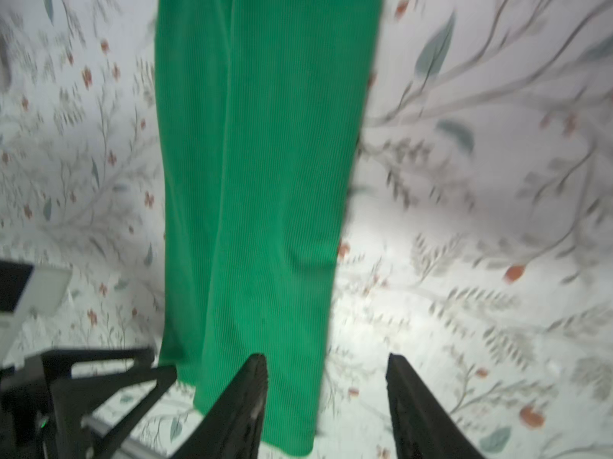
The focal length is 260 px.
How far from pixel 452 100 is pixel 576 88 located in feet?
0.179

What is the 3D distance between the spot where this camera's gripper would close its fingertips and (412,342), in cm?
9.6

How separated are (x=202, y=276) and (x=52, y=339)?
1.066 feet

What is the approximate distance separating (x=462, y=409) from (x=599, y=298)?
96mm

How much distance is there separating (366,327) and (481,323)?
2.79 inches

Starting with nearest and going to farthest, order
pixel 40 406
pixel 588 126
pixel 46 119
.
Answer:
pixel 588 126, pixel 40 406, pixel 46 119

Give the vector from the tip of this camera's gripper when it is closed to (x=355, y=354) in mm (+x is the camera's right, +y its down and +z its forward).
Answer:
(29, 35, 89)

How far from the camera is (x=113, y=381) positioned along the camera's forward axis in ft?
0.654

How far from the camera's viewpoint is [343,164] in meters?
0.166

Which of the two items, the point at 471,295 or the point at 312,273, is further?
the point at 312,273

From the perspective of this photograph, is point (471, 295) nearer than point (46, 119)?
Yes

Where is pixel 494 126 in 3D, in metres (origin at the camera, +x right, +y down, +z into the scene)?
(0.101, -0.052, 0.129)

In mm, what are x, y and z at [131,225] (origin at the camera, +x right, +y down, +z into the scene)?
(-177, -4, 278)

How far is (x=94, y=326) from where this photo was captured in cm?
33.6

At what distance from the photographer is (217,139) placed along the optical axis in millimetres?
206

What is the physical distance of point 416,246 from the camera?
15.5 cm

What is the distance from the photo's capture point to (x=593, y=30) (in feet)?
0.348

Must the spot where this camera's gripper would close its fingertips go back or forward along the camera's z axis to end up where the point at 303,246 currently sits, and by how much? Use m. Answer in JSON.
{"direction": "forward", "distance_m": 0.087}

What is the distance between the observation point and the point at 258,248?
0.198 meters

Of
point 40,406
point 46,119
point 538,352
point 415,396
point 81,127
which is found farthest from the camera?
point 46,119

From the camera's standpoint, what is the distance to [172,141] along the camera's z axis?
226mm

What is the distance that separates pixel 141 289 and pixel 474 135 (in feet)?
1.057

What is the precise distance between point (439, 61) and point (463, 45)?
0.51 inches

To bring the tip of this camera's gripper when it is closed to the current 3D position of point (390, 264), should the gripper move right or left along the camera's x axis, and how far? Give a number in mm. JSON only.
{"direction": "right", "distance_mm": 48}

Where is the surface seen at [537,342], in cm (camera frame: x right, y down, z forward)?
(12.9, 5.9, 13.3)

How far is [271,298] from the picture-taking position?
198mm
